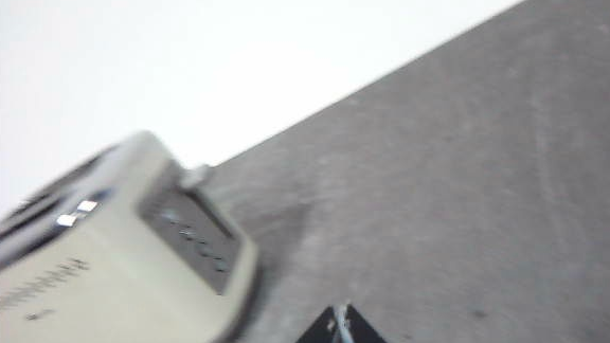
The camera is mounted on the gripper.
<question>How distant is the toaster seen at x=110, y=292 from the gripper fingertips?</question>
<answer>~32.1cm</answer>
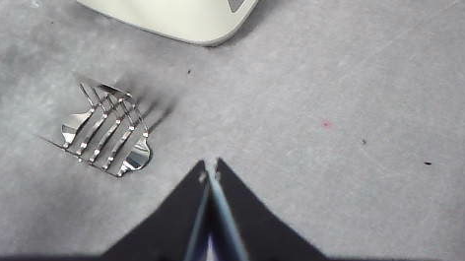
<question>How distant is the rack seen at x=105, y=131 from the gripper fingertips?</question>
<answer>~36.9cm</answer>
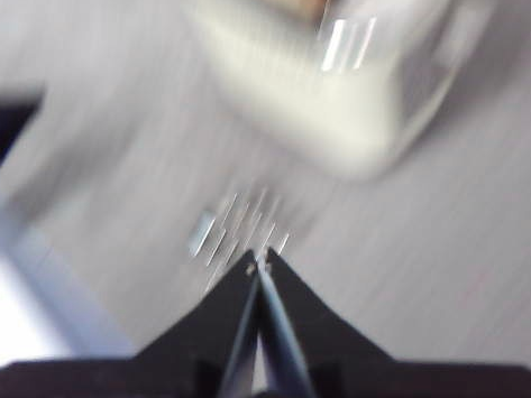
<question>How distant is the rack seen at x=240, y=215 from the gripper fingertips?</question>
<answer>~41.5cm</answer>
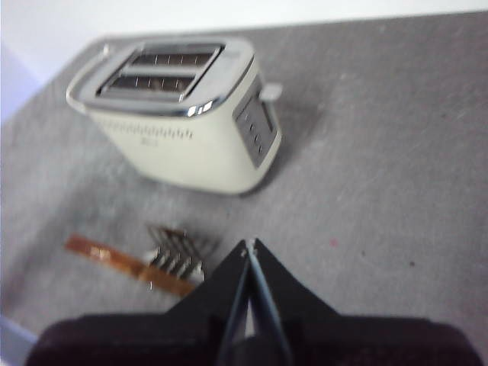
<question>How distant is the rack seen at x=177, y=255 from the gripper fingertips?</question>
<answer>~38.1cm</answer>
